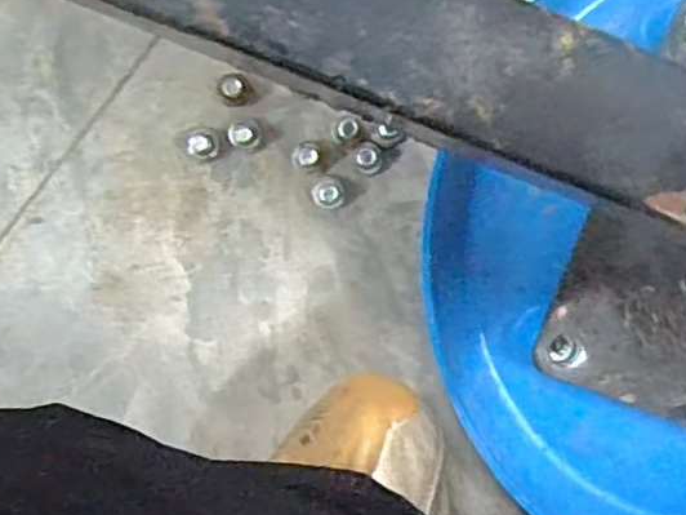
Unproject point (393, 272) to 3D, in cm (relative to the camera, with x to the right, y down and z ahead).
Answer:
(2.2, 0.7, 35.5)

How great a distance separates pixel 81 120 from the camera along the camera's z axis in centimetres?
34.6

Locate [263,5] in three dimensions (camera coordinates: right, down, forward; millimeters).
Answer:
(-21, -65, 210)

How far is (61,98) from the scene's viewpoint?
0.345m

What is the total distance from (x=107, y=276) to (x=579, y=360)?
20.4 cm

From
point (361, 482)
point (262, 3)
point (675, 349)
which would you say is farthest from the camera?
point (675, 349)

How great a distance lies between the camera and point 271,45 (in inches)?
8.37

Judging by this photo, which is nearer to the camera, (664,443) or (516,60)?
(516,60)

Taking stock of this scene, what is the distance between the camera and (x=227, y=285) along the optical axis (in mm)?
353

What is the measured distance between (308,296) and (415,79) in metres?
0.158

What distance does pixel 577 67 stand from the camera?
214mm

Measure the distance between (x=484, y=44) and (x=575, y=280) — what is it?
147mm

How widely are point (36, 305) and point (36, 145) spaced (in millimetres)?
69

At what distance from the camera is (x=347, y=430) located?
0.279 metres

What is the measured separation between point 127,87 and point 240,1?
6.04 inches

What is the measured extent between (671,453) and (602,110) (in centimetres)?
20.9

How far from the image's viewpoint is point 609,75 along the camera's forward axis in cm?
21.5

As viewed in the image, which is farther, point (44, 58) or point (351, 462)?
point (44, 58)

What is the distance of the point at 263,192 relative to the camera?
351 millimetres

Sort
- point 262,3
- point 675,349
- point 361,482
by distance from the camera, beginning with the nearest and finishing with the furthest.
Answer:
point 262,3
point 361,482
point 675,349

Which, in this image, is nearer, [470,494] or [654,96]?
[654,96]

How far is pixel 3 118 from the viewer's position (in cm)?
34.4

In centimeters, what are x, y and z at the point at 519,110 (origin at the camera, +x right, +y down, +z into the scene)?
(4.6, -3.9, 21.5)
